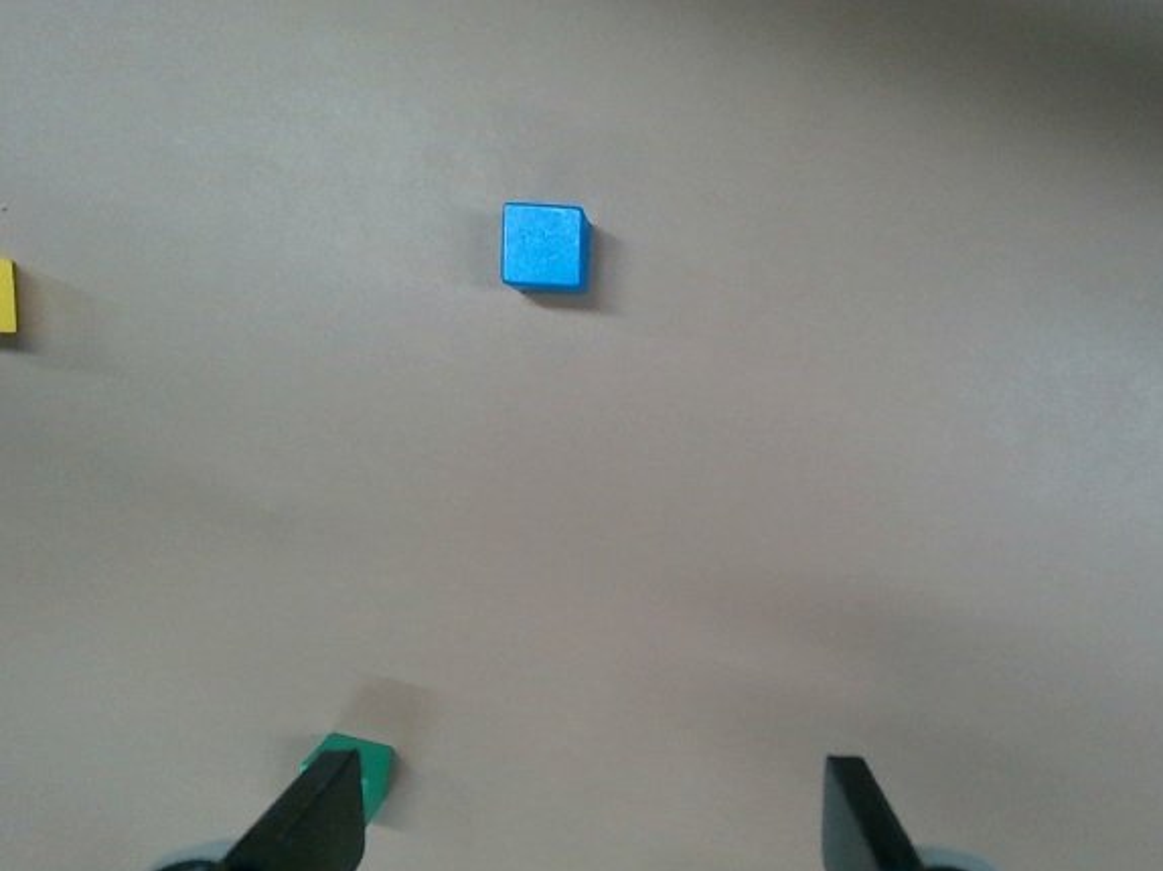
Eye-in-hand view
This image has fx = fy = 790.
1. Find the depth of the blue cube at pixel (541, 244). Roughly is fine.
48 cm
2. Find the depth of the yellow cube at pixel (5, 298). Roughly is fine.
53 cm
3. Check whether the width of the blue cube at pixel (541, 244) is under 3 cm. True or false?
false
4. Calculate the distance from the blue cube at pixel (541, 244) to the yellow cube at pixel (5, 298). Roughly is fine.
38 cm
